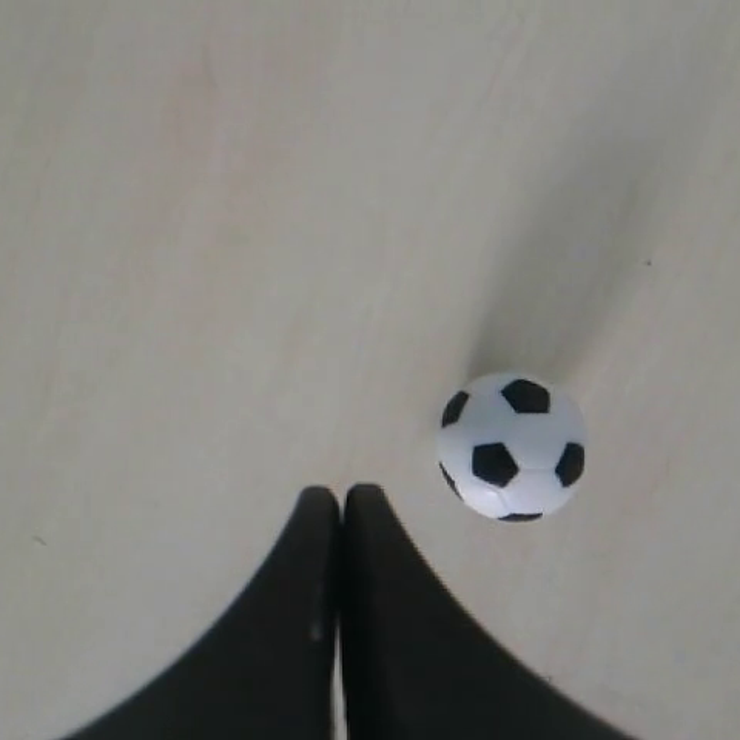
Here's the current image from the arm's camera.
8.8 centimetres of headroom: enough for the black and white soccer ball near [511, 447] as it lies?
Yep
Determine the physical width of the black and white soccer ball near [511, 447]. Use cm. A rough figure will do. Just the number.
3
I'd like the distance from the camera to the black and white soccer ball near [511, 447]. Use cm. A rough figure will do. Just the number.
16
